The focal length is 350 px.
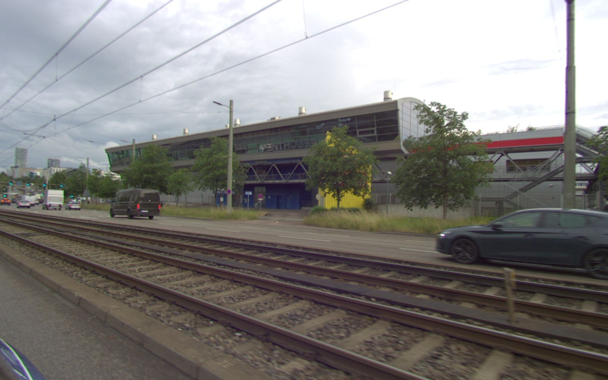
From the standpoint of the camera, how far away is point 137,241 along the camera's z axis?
12.6 m

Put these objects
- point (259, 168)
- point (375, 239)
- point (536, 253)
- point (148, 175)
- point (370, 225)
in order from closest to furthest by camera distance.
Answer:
point (536, 253) < point (375, 239) < point (370, 225) < point (148, 175) < point (259, 168)

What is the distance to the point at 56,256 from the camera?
8831 millimetres

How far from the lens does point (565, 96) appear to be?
17.1 m

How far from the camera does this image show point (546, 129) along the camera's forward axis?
4161cm

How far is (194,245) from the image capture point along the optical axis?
465 inches

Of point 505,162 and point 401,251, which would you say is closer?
point 401,251

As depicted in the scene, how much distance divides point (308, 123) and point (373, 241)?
44.4 m

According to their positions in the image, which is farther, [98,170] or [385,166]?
[98,170]

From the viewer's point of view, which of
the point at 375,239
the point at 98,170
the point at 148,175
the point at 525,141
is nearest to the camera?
the point at 375,239

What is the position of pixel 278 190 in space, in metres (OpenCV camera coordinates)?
(-4.58, 0.07, 62.54)

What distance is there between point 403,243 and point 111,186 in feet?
233

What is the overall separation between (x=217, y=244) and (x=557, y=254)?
948 centimetres

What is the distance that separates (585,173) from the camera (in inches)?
1345

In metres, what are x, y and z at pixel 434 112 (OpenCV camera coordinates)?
(8.41, -4.82, 22.66)

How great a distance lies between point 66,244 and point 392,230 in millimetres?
15274

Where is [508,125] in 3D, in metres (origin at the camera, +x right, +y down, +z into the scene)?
(26.24, -8.11, 45.37)

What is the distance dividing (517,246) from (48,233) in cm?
1754

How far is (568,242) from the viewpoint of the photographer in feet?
24.7

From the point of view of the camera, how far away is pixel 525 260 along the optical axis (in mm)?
8069

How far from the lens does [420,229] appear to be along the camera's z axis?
19.0 meters

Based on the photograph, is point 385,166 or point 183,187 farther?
point 385,166

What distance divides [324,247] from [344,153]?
53.1 feet
